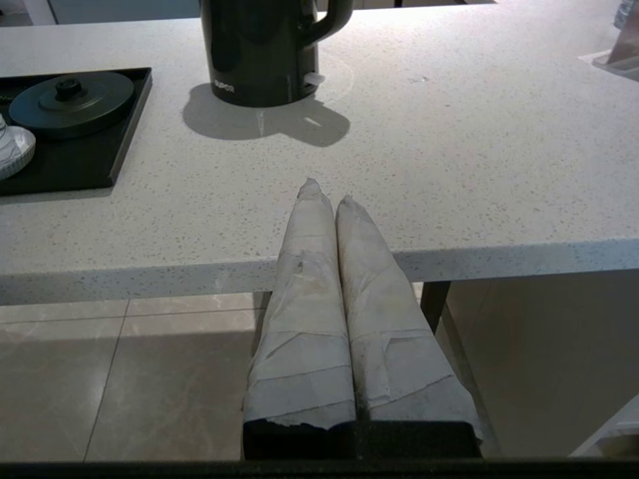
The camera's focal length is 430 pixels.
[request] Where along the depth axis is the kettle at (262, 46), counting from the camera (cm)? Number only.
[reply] 42.3
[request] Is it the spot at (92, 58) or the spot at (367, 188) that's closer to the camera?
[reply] spot at (367, 188)
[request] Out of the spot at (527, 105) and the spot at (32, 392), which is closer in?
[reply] spot at (527, 105)
